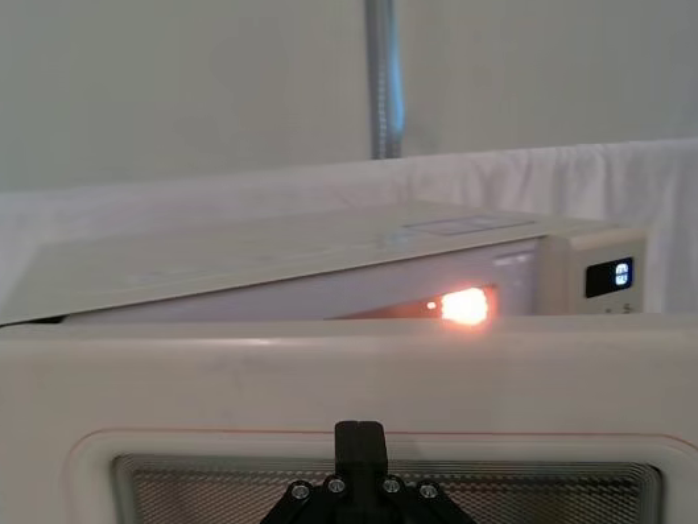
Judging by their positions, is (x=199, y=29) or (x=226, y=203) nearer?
(x=226, y=203)

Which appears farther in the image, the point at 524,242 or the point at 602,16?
the point at 602,16

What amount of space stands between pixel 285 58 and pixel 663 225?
2.242 feet

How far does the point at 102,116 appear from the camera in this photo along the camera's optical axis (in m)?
0.747

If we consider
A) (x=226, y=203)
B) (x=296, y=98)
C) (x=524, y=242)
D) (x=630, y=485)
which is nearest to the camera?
(x=630, y=485)

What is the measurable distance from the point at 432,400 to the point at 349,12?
80.9 cm

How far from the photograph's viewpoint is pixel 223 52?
0.796 m

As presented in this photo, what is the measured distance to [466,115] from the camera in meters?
0.983

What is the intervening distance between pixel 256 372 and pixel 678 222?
927 millimetres

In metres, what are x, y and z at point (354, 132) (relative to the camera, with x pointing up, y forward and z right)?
(0.224, 0.901, 0.008)

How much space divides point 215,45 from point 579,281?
0.654m

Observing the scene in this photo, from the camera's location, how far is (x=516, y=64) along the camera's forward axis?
3.241ft

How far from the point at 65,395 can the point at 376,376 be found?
0.126 m

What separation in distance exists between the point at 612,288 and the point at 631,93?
87.9 cm

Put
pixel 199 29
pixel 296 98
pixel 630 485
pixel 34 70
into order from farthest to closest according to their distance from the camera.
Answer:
1. pixel 296 98
2. pixel 199 29
3. pixel 34 70
4. pixel 630 485

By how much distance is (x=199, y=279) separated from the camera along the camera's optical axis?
287 millimetres

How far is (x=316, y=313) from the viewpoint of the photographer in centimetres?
29.4

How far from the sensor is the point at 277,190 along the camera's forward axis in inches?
24.60

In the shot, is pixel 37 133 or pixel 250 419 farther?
pixel 37 133

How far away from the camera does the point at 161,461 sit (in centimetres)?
20.7

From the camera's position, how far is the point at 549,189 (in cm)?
78.3

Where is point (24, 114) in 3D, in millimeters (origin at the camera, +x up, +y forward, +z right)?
(207, 704, -455)

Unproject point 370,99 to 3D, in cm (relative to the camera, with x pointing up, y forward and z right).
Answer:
(28.3, 90.6, 3.6)
